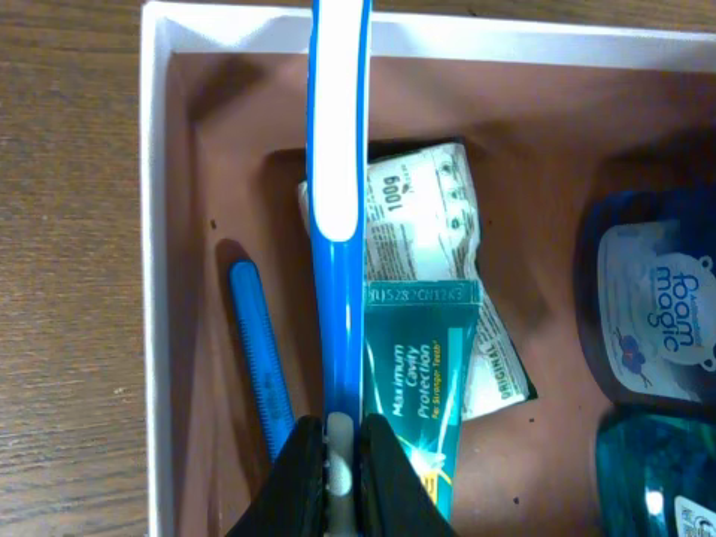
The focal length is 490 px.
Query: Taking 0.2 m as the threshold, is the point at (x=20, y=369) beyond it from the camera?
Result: No
